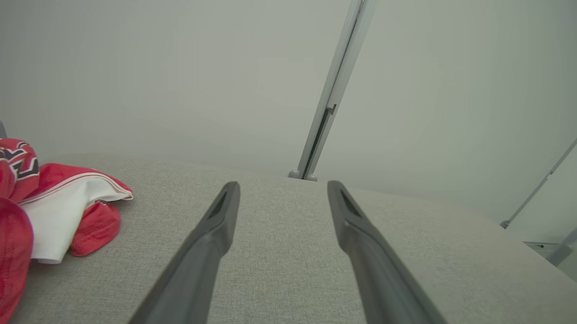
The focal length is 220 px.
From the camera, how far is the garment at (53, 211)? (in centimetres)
19.6 cm

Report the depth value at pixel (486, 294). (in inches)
12.5 in

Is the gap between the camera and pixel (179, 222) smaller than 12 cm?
no

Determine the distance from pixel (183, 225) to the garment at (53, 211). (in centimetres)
12.6 cm

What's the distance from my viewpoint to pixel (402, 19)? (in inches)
24.3 in

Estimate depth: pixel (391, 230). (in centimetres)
39.8 cm

